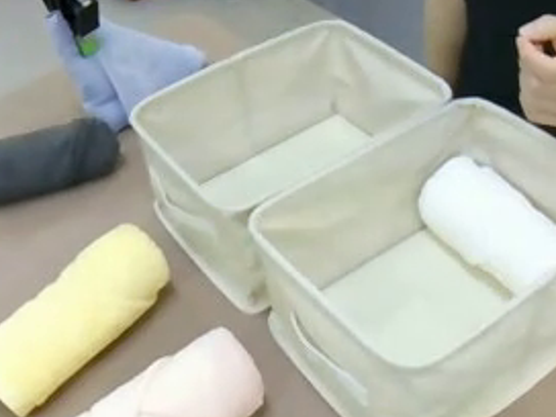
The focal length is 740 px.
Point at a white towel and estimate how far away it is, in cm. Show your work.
Position in the image: (471, 207)
Opposite edges: (468, 260), (520, 195)
Apparent size = sqrt((520 - 468)^2 + (260 - 195)^2) = 83 px
Real size ≈ 8.2 cm
Distance = focal length * real size / apparent size = 740 * 8.2 / 83 = 73.1 cm
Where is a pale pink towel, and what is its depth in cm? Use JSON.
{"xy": [195, 395], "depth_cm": 60.1}
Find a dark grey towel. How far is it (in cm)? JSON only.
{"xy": [48, 160], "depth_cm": 85.5}
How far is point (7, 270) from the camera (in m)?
0.821
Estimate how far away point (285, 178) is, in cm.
85.4
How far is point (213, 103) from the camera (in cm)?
80.9
